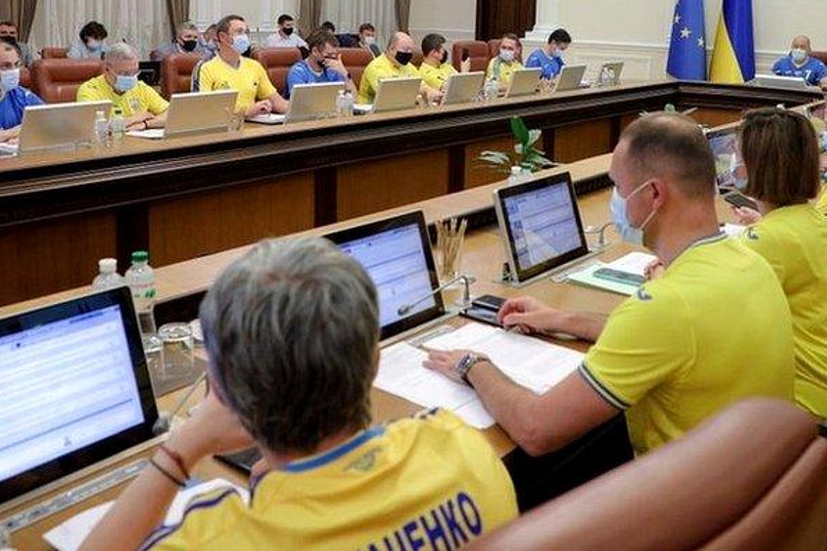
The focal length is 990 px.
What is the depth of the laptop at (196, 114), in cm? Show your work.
Edge pixels: (163, 125), (238, 118)
Real span across the view ~ 31.9 cm
Apparent span = sqrt((238 - 163)**2 + (125 - 118)**2) = 75 px
Distance from the camera = focal length * real span / apparent span = 990 * 31.9 / 75 = 421.1 cm
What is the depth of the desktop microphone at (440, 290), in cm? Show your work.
Edge pixels: (397, 308), (471, 287)
Real span across the view ~ 17.2 cm
Apparent span = sqrt((471 - 397)**2 + (308 - 287)**2) = 77 px
Distance from the camera = focal length * real span / apparent span = 990 * 17.2 / 77 = 221.1 cm
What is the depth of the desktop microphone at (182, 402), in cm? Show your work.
Edge pixels: (154, 434), (207, 381)
Real span across the view ~ 11.7 cm
Apparent span = sqrt((207 - 154)**2 + (434 - 381)**2) = 75 px
Distance from the camera = focal length * real span / apparent span = 990 * 11.7 / 75 = 154.4 cm
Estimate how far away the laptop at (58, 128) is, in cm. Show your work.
Edge pixels: (21, 124), (107, 117)
Real span across the view ~ 31.5 cm
Apparent span = sqrt((107 - 21)**2 + (124 - 117)**2) = 86 px
Distance from the camera = focal length * real span / apparent span = 990 * 31.5 / 86 = 362.6 cm
